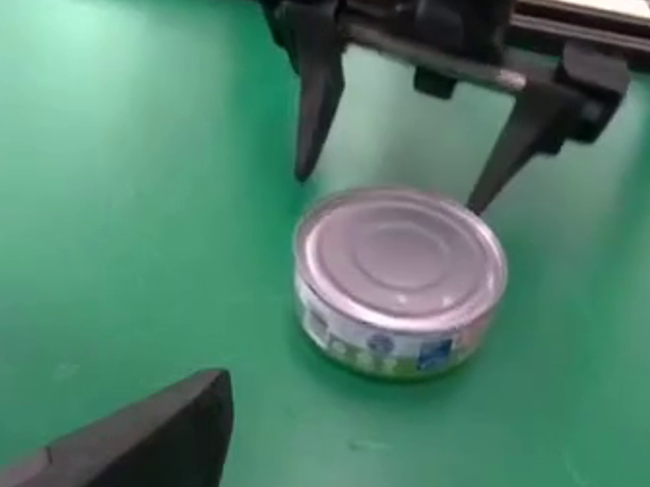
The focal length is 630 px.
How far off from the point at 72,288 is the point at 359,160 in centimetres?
16.4

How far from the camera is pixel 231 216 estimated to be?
12.36 inches

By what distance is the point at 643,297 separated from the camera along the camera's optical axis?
29.2 cm

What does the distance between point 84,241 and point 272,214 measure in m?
0.08

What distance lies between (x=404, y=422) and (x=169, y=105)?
0.24 m

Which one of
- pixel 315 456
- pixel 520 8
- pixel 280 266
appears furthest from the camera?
pixel 520 8

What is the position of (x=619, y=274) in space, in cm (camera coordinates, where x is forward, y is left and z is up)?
(30.5, -15.1, -1.5)

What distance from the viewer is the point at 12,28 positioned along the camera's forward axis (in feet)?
1.42

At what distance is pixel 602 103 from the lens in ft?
0.91

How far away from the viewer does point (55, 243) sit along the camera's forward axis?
0.29 m

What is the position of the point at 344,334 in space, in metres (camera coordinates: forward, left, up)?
(0.237, -0.008, -0.034)

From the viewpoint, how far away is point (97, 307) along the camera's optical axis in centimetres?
26.5

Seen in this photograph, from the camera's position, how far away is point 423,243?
25.9 cm

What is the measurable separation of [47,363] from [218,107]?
0.634 ft

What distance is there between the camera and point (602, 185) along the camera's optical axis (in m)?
0.36

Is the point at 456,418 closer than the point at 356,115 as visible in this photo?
Yes

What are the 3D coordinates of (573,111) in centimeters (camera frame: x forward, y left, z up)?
(28.3, -11.5, 6.2)

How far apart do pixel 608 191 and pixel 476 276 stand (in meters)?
0.16

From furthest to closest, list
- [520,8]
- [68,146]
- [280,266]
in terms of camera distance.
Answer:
[520,8] → [68,146] → [280,266]

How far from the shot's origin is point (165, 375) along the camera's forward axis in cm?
24.2

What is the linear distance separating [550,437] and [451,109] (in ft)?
0.80

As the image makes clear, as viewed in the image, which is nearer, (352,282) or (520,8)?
(352,282)

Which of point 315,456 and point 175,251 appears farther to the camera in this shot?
point 175,251
